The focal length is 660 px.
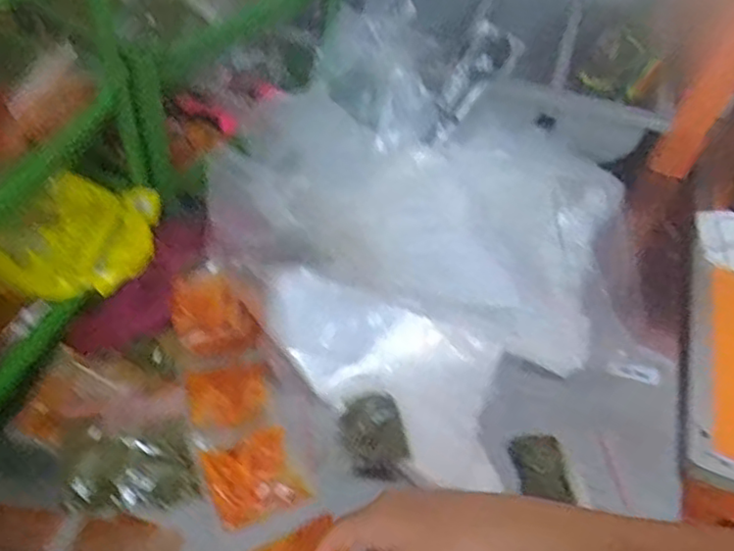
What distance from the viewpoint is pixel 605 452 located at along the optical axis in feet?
1.91

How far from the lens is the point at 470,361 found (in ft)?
1.87

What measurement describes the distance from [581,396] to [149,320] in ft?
1.35

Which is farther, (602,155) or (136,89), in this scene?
(602,155)

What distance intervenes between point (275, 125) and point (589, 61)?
41.5 cm

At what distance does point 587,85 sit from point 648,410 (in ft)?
1.49

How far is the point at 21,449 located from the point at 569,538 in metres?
0.41

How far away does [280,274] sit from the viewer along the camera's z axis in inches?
21.50

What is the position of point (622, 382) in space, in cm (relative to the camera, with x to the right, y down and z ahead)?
(23.6, 9.9, 62.4)

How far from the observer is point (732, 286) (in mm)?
707

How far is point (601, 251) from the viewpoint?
70.8 cm

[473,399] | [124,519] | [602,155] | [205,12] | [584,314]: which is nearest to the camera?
[124,519]

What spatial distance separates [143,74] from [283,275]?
8.34 inches

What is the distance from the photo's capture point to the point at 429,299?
0.59 meters

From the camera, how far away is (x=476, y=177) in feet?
2.50

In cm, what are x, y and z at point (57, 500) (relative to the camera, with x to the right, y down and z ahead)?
(-23.7, 17.2, 49.0)

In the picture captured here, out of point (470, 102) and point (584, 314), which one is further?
point (470, 102)

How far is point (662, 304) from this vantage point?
70.1 cm

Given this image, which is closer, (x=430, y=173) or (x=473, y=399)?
(x=473, y=399)

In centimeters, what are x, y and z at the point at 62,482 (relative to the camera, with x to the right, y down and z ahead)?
(-23.7, 16.1, 49.8)

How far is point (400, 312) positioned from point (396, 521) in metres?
0.20

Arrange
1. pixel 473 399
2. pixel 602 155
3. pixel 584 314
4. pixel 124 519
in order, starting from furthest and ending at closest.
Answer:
1. pixel 602 155
2. pixel 584 314
3. pixel 473 399
4. pixel 124 519

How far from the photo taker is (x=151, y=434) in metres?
0.52
